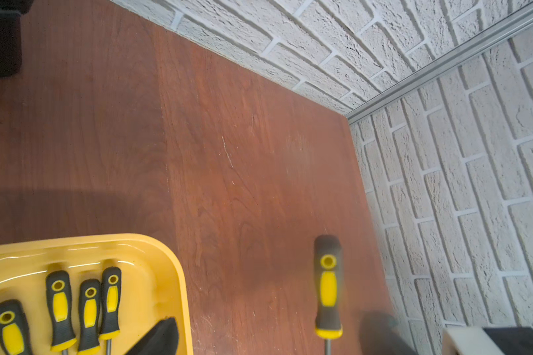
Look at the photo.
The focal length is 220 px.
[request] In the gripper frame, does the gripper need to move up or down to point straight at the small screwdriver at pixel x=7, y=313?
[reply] down
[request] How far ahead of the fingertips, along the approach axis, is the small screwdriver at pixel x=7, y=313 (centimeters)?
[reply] 5.6 centimetres
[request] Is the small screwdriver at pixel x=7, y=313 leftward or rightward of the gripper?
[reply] left
